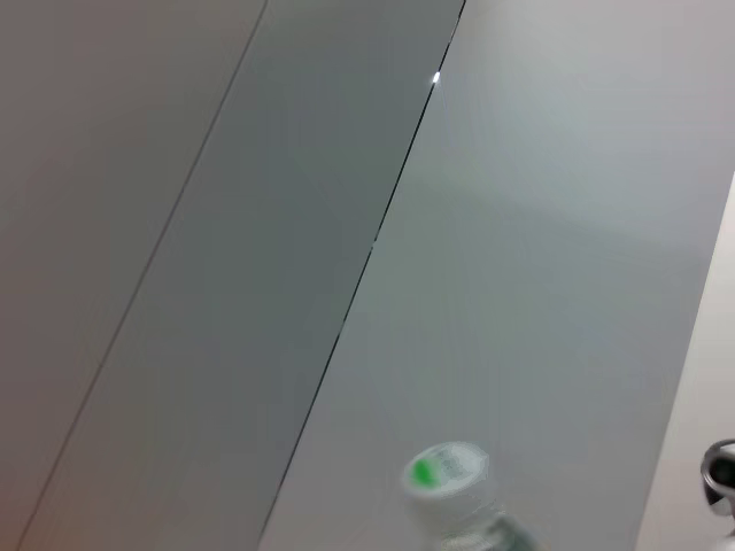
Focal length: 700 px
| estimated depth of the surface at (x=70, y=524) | 52.7 centimetres |
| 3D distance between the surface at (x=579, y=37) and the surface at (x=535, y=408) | 50.4 centimetres |
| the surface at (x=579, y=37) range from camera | 95.3 centimetres |
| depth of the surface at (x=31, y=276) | 43.2 centimetres |
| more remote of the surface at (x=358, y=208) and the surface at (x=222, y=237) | the surface at (x=358, y=208) |
